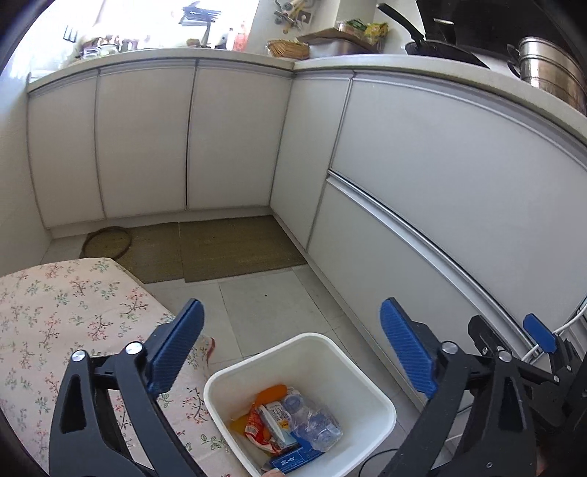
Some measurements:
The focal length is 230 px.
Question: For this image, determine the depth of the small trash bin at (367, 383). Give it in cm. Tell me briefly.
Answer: 28.7cm from the camera.

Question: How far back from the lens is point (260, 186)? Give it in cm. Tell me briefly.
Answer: The camera is 103.3cm from point (260, 186).

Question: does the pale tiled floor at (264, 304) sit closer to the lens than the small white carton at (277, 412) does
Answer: Nope.

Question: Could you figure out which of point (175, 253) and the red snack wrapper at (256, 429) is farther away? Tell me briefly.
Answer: Point (175, 253).

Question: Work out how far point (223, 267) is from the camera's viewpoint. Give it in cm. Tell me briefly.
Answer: The depth is 81.2cm.

